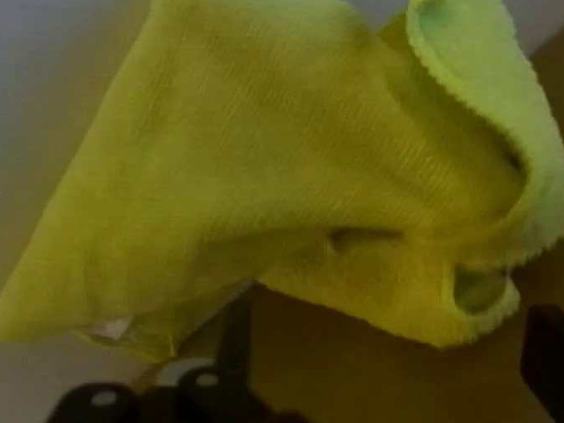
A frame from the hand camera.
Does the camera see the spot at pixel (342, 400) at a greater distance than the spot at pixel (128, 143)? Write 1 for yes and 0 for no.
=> 1
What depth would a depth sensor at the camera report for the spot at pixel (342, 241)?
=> 0.233 m.
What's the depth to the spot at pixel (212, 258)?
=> 0.236 m.
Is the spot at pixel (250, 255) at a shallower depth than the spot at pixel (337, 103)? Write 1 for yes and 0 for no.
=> 0
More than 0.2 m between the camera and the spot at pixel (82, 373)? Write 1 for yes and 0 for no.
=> 1
